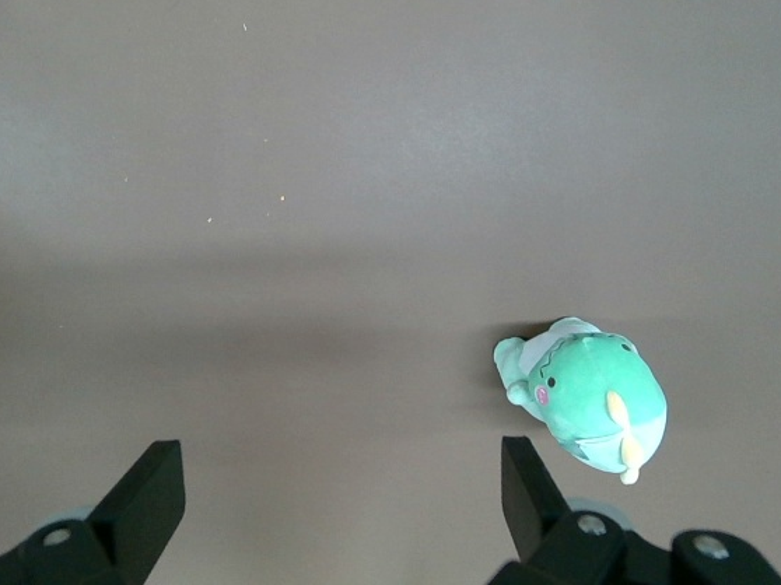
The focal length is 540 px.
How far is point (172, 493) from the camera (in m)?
0.141
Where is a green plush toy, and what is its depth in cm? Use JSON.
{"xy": [581, 378], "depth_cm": 42.4}
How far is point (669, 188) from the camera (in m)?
0.573
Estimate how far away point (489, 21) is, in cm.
55.3
